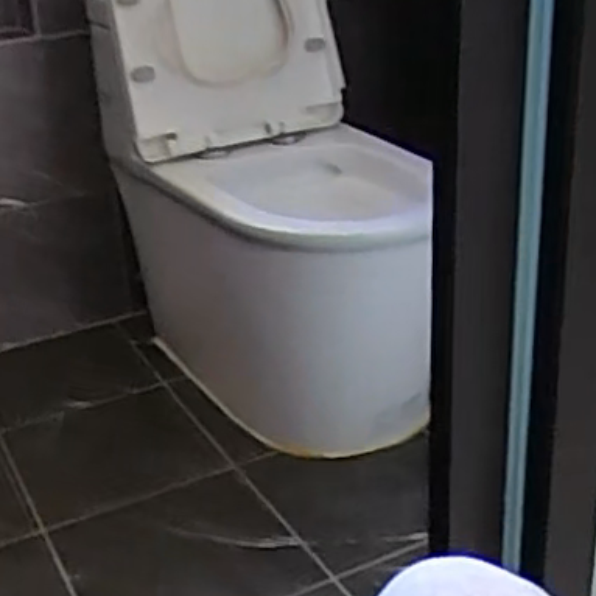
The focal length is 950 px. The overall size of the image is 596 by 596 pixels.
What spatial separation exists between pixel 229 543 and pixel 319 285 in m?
0.37

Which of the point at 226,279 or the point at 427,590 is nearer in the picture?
the point at 427,590

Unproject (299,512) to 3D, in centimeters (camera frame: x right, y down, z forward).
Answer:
(0.2, 29.9, 132.3)

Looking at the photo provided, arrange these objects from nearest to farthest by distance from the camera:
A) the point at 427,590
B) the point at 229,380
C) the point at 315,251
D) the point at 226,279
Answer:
the point at 427,590 < the point at 315,251 < the point at 226,279 < the point at 229,380

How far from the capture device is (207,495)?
4.412 ft

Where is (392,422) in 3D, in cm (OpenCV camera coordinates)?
(14.9, 19.6, 150.2)

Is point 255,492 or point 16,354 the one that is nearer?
point 255,492

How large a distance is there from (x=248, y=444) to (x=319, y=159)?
491mm

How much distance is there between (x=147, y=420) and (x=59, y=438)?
154 millimetres

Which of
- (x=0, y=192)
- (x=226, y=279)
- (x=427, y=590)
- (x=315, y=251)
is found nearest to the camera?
(x=427, y=590)

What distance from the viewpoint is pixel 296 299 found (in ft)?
4.39

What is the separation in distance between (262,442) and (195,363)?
0.19 metres

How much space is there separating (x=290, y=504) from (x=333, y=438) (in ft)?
0.67

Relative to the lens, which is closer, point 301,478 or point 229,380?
point 301,478

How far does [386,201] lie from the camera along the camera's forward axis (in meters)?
1.57

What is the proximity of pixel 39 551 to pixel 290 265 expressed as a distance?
0.52m

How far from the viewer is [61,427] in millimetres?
1640

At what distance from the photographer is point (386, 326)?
54.07 inches

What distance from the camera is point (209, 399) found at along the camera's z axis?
1.62 m

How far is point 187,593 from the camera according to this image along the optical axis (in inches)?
47.26

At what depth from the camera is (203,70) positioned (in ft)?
5.08

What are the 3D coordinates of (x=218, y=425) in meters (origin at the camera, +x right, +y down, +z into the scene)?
(-0.135, 0.217, 1.610)

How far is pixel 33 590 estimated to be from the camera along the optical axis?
47.70 inches
